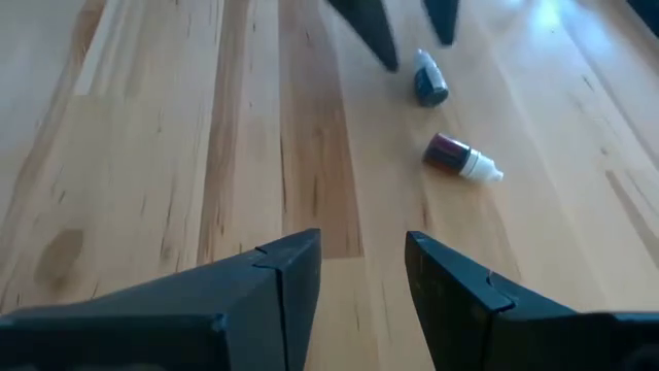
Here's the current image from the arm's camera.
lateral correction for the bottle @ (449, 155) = 6 centimeters to the right
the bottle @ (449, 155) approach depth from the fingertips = 10 centimeters
